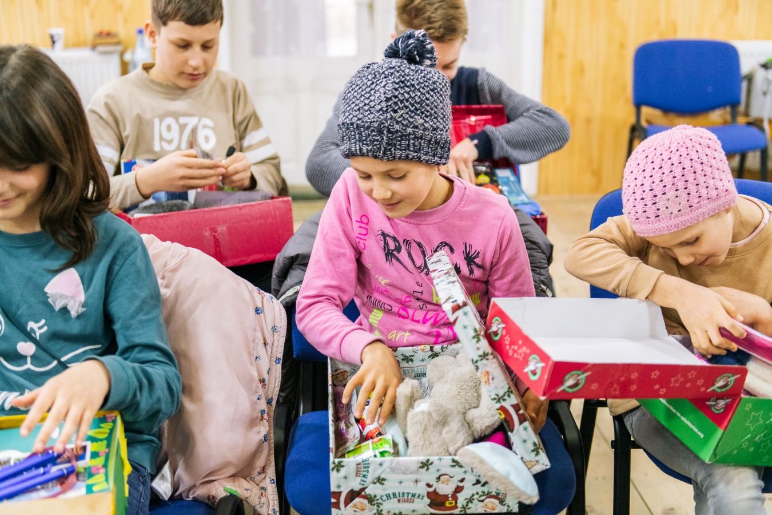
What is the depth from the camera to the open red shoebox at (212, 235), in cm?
154.6
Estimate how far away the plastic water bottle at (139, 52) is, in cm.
378.1
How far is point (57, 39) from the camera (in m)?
3.834
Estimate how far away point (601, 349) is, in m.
0.979
